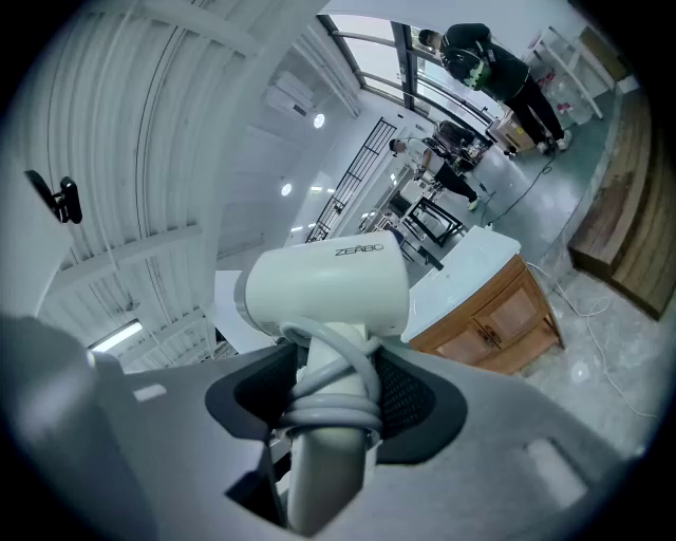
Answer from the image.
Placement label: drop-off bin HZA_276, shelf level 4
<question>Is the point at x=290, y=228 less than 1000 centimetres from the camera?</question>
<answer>Yes.</answer>
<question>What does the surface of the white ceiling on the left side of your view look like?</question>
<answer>It has a ribbed pattern of long parallel ridges.</answer>
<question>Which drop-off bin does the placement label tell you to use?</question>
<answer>The label says to use drop-off bin HZA_276.</answer>
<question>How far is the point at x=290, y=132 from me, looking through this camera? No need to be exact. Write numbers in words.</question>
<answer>Four hundred forty-one centimetres.</answer>
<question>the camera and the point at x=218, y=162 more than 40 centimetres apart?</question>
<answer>Yes.</answer>
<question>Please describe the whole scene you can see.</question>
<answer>Your tilted fisheye view shows a bright indoor space with a white ceiling, large windows and a grey floor. A white hair dryer with its cord wrapped around the handle is close to you, in front of a wooden cabinet with a white top. Two people in dark trousers are standing further back, near equipment and boxes, and wooden steps are at the right.</answer>
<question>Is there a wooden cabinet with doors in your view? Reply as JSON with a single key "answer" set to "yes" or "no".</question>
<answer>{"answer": "yes"}</answer>
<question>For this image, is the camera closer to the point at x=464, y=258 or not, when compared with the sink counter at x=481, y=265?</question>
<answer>No.</answer>
